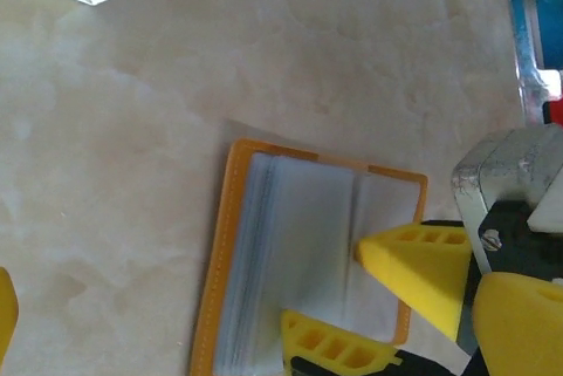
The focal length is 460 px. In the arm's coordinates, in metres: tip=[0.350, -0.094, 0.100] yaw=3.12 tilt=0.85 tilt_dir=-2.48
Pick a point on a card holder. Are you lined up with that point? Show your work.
Card holder: at (282, 250)
Where the gripper would land if lowered vertically: (79, 230)
Error right in the image: about 0.087 m
Error up in the image: about -0.017 m
Image right, in the arm's axes = (cos(yaw), sin(yaw)) = (cos(3.12), sin(3.12)) = (-1.000, 0.022)
Image up, in the arm's axes = (-sin(yaw), cos(yaw)) = (-0.022, -1.000)
Move = error right * image right + error up * image up = 0.087 * (-1.000, 0.022) + (-0.017) * (-0.022, -1.000) = (-0.087, 0.019) m
Target = tip + move = (0.350, -0.094) + (-0.087, 0.019) = (0.263, -0.075) m
Length of the move = sqrt((-0.087)^2 + 0.019^2) = 0.089 m
Lined up (within 0.02 m)? 0.089 >= 0.02, so no
